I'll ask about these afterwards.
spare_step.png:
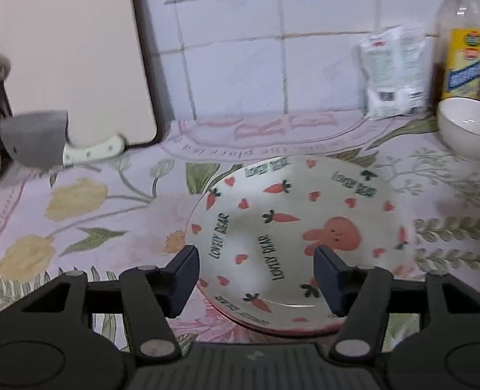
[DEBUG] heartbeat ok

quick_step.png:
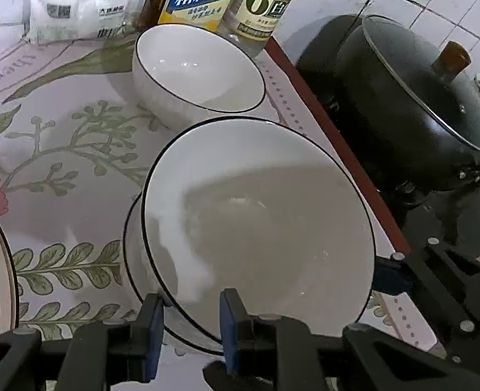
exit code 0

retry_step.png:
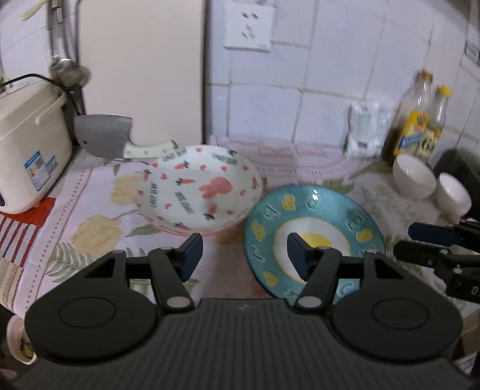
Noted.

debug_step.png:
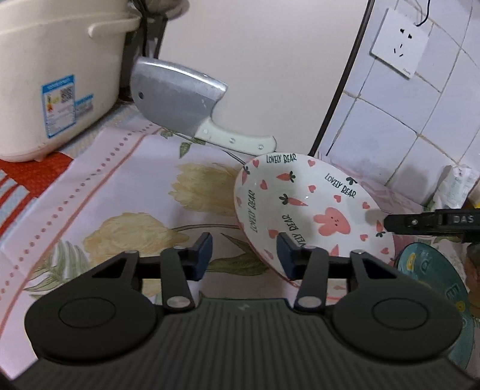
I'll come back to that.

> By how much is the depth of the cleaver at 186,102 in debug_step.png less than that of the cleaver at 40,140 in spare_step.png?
0.180 meters
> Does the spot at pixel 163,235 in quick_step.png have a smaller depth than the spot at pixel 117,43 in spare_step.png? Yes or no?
yes
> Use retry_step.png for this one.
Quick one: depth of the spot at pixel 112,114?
0.392 meters
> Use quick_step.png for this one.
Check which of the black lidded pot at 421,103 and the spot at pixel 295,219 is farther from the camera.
the black lidded pot at 421,103
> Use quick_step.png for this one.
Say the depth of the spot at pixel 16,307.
0.179 meters
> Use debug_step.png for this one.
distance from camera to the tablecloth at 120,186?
0.212 meters
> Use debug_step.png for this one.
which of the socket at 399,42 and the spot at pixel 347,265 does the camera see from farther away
the socket at 399,42
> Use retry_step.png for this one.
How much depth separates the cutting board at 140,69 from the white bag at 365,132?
0.090 meters
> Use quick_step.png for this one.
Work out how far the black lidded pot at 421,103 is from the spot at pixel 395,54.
0.075 meters
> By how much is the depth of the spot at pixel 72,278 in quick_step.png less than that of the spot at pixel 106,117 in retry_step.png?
0.145 meters
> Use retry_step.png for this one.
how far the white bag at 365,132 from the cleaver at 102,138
0.575 meters
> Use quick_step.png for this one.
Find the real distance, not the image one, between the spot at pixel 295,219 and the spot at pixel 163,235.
0.077 meters
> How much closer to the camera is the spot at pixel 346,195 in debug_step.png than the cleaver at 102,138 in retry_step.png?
0.121 meters
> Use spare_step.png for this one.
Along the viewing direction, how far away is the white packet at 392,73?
0.441 meters
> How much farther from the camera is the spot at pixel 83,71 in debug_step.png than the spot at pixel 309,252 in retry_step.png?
0.082 meters
